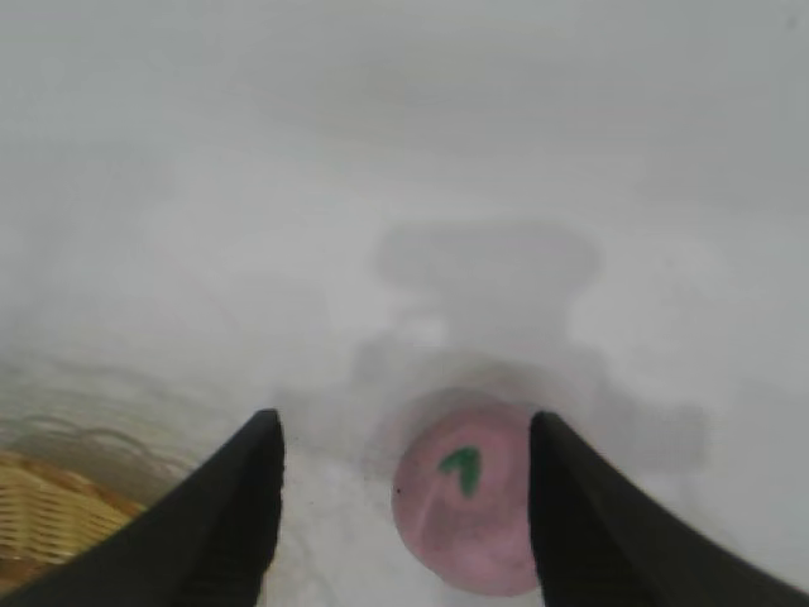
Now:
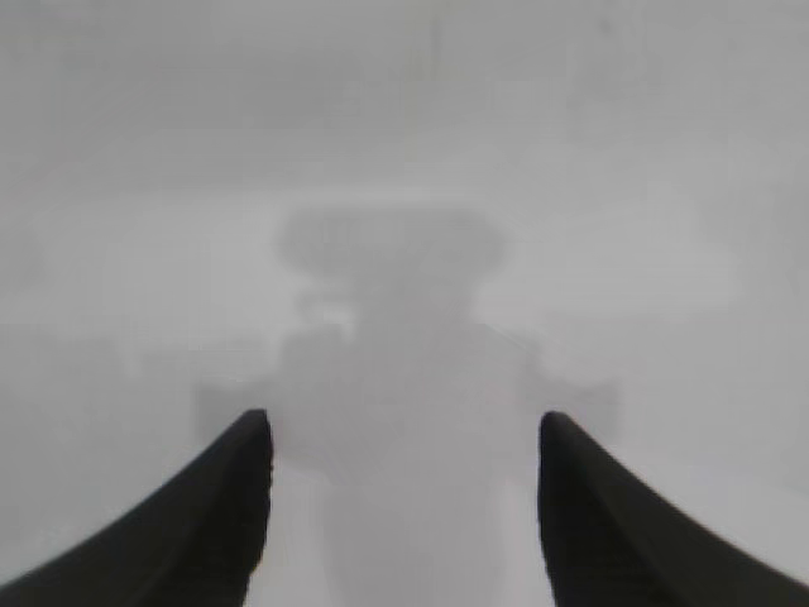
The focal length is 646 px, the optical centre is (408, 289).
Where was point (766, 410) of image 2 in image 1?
out of view
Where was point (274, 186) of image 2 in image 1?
out of view
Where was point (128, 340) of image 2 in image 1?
out of view
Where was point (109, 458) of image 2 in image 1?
out of view
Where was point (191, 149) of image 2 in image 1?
out of view
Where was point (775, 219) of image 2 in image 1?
out of view
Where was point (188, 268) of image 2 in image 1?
out of view
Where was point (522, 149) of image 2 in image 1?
out of view
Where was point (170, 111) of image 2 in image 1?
out of view
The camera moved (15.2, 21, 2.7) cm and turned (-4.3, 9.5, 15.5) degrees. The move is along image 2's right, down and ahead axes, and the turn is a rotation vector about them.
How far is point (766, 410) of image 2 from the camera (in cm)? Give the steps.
Same point in image 1: out of view, so can't triangulate
Estimated depth: about 23.7 cm
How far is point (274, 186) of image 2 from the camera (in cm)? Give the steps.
Same point in image 1: out of view, so can't triangulate
Estimated depth: about 22.7 cm
